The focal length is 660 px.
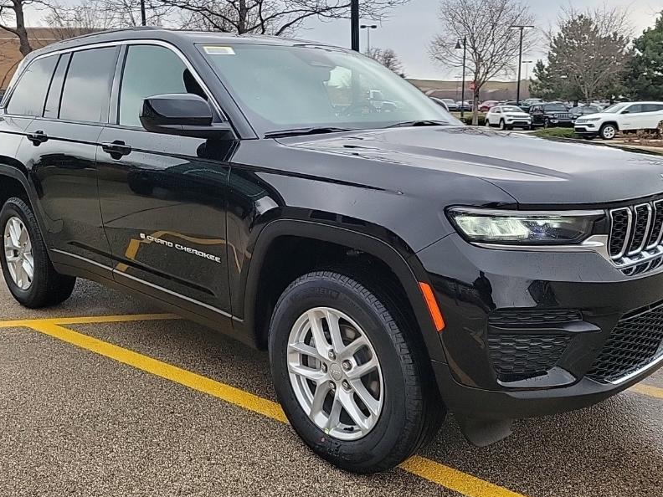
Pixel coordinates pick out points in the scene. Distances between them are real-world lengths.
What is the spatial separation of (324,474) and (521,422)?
1081 millimetres

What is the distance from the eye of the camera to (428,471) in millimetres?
2856

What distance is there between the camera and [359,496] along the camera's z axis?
2.67 meters

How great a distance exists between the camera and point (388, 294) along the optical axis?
2585 millimetres

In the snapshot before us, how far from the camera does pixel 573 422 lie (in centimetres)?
327

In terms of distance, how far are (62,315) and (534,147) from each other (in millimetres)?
3628

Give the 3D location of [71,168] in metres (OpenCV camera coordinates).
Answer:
(-1.60, -0.49, 4.10)

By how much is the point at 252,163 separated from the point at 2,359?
89.3 inches

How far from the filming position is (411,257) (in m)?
2.36

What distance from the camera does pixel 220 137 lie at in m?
3.11

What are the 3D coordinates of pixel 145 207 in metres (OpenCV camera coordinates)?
(-0.99, -0.22, 3.55)

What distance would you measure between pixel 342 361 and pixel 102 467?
115 cm

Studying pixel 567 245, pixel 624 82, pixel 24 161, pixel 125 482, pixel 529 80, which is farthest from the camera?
pixel 529 80

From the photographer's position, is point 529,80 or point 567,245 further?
point 529,80

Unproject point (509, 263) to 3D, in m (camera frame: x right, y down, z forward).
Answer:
(0.60, 0.05, 2.23)

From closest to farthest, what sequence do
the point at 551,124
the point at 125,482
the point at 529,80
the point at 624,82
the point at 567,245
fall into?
the point at 567,245, the point at 125,482, the point at 551,124, the point at 624,82, the point at 529,80

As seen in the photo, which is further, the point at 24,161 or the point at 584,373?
the point at 24,161

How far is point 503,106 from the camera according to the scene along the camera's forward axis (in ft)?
128

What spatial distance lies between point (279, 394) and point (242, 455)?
309 mm

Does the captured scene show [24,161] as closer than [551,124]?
Yes

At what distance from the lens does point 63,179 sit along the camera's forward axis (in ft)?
13.8

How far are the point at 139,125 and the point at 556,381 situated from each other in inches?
100

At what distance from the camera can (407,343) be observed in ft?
8.20
